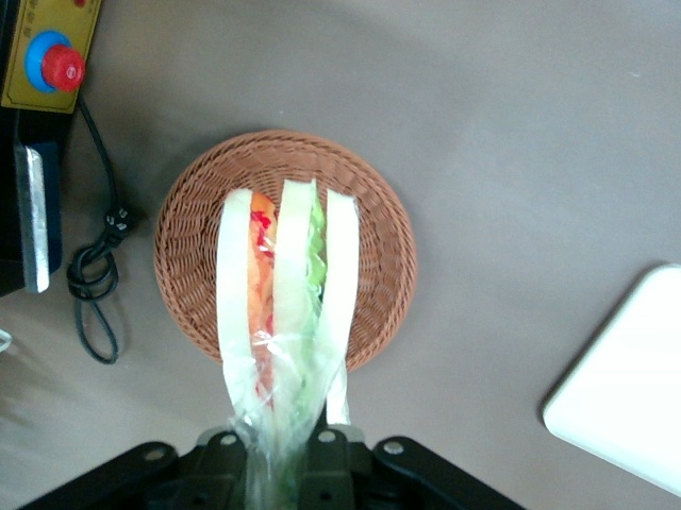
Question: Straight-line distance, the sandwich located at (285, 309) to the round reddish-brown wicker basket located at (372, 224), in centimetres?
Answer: 34.4

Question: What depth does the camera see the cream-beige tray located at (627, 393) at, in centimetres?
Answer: 54.1

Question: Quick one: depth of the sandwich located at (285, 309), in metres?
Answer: 0.154

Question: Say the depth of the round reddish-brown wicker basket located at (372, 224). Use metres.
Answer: 0.488

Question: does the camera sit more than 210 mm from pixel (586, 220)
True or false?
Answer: True.

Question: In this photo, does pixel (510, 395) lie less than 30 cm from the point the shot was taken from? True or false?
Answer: False.

